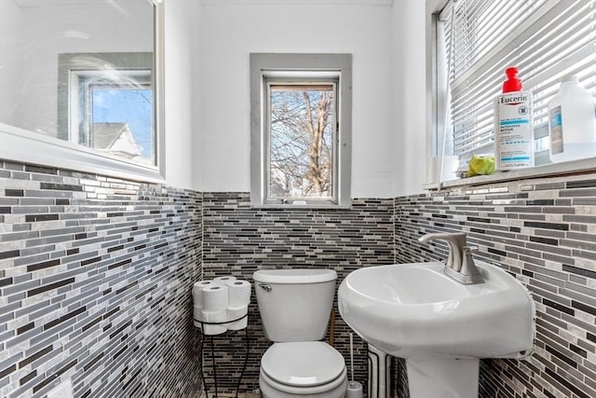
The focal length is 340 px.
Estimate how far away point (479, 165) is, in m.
1.036
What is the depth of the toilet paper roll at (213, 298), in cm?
160.2
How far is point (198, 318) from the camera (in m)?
1.629
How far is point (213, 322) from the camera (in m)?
1.606
